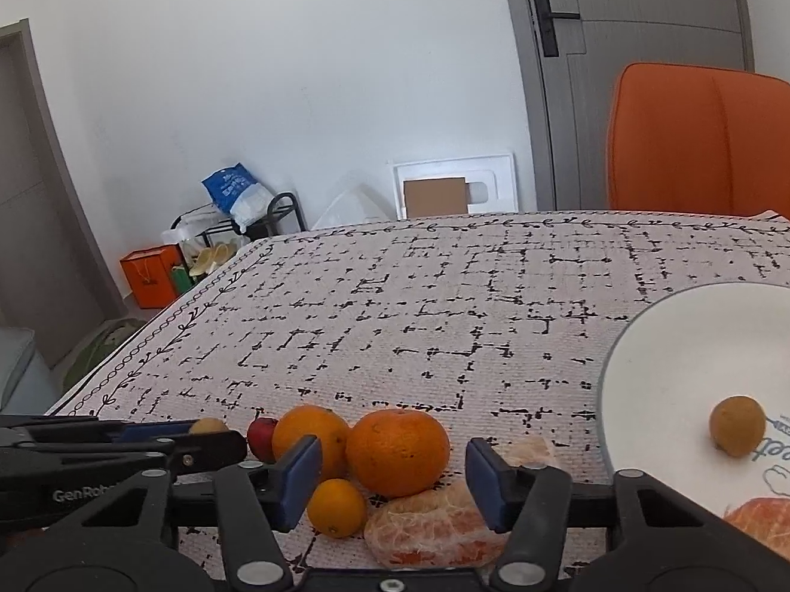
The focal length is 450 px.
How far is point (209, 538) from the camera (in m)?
0.181
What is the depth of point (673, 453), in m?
0.159
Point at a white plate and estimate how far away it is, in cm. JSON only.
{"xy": [703, 346], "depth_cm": 18.8}
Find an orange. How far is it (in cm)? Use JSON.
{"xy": [397, 451], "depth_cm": 17.2}
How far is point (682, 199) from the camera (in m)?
0.529
